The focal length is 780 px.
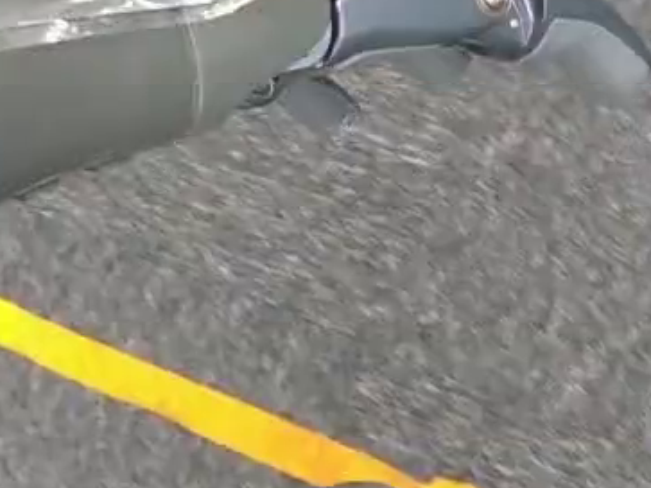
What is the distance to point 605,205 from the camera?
497mm

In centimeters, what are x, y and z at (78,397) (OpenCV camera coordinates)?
(-17.3, 11.0, 58.6)

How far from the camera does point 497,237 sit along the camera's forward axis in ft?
1.690

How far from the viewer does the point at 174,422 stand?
557 mm

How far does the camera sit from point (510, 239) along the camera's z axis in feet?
1.679

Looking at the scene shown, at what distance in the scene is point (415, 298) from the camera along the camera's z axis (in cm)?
52.4

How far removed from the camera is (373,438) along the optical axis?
51.1 cm

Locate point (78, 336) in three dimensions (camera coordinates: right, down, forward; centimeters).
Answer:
(-17.6, 6.8, 59.7)

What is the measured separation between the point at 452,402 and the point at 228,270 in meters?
0.187

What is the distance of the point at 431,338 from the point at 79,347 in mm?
259

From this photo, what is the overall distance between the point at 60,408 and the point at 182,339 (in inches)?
4.04

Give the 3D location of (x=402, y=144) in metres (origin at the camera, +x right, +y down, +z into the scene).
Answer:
(0.056, -0.070, 0.552)

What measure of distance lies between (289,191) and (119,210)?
5.28 inches

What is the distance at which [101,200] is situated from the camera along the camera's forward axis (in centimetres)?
62.0

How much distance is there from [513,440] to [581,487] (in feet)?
0.166

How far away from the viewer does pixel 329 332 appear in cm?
53.8

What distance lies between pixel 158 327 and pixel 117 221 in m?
0.090

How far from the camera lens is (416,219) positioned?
0.536 metres
